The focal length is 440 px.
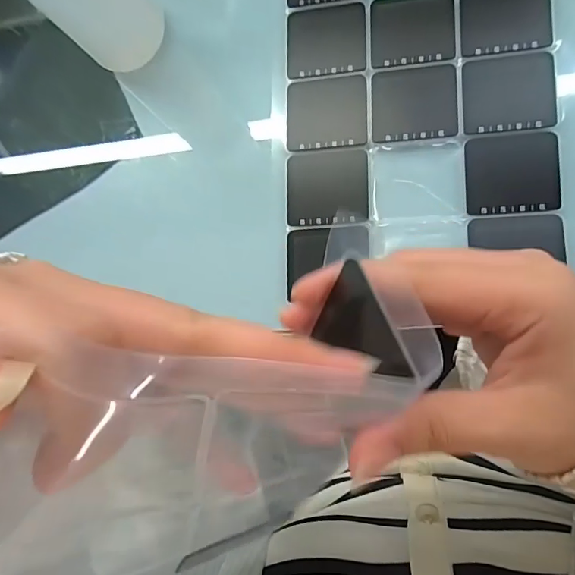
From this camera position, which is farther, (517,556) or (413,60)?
(413,60)

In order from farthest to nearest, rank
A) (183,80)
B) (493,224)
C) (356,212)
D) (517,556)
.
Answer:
(183,80), (356,212), (493,224), (517,556)

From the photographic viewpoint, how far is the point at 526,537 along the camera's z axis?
0.706ft

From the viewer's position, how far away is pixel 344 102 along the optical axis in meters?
0.306

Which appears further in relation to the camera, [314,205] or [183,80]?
[183,80]

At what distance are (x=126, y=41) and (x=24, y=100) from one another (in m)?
1.555

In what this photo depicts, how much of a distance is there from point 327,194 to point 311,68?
9.1 cm

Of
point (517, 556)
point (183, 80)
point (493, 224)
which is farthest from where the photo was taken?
point (183, 80)

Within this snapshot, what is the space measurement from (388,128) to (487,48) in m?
0.080

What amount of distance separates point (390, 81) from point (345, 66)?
0.034 m

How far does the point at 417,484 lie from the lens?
27.9cm

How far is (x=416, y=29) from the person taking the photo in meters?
0.298

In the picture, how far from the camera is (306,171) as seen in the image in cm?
30.8

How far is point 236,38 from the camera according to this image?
0.452 m

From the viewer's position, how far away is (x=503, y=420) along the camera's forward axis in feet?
0.428

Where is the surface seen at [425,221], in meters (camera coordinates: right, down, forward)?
(0.092, -0.042, 0.276)

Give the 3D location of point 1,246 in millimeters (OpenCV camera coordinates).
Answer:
(-215, -30, 368)

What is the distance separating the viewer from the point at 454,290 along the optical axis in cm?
13.7

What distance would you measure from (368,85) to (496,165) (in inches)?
4.04

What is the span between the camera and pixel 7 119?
161.0 centimetres

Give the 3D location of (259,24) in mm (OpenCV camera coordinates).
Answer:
(-21, -254, 448)

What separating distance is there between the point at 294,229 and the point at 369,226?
0.051 meters

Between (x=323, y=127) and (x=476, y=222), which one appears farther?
(x=323, y=127)
